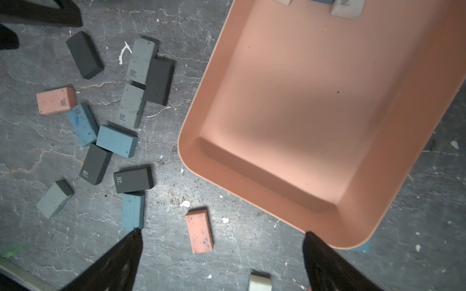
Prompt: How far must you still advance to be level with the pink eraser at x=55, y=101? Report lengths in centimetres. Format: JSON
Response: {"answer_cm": 13.7}

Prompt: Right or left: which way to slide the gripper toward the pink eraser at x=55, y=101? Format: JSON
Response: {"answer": "left"}

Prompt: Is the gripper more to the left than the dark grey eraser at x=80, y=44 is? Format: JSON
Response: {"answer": false}

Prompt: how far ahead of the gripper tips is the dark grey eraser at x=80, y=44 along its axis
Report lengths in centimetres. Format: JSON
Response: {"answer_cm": 15.6}

